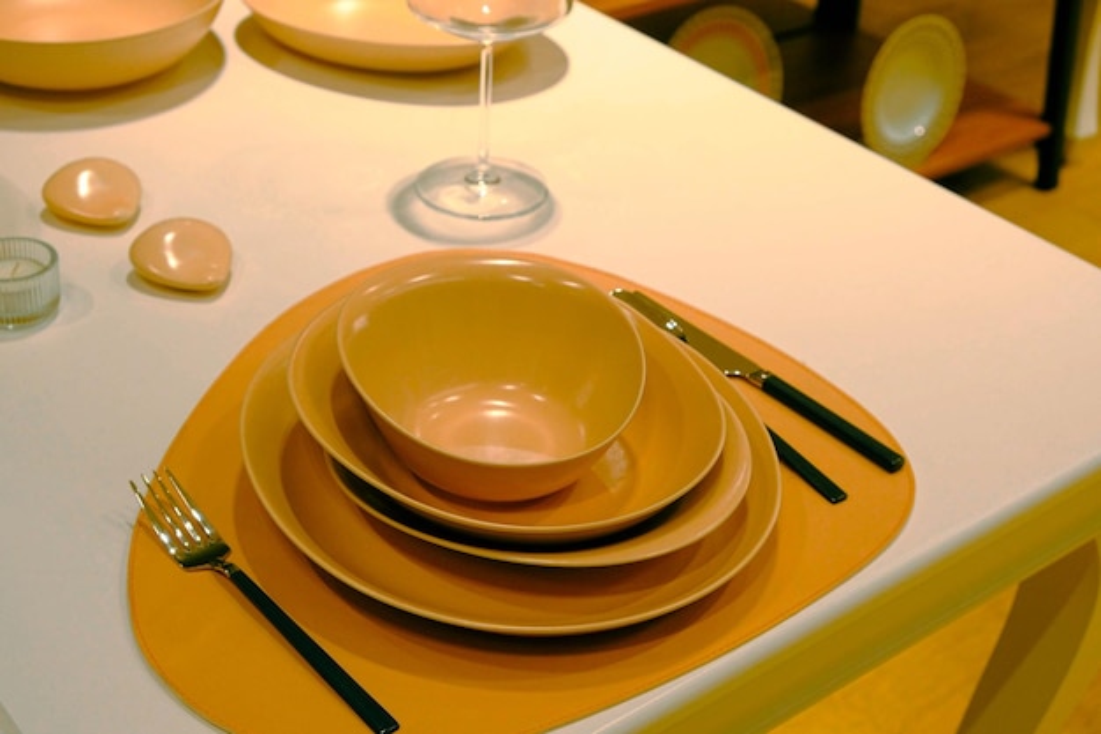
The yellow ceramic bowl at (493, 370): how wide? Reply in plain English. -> In reality, the yellow ceramic bowl at (493, 370) is 15.4 cm wide.
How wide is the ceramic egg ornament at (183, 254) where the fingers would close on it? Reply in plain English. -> From the image, the width of the ceramic egg ornament at (183, 254) is estimated at 5.7 cm.
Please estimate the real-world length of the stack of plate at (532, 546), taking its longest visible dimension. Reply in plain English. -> The physical length of the stack of plate at (532, 546) comes to roughly 24.4 cm.
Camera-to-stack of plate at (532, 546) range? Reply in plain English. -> The depth at the stack of plate at (532, 546) is 96.4 cm.
